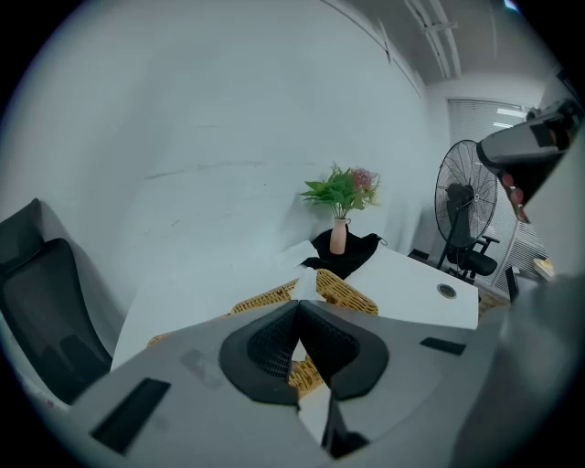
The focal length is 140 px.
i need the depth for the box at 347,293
19.1cm
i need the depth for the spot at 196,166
29.0cm
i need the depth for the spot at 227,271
39.4cm
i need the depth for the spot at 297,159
42.8cm
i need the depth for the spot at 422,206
150.3cm
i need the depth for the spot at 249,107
30.1cm
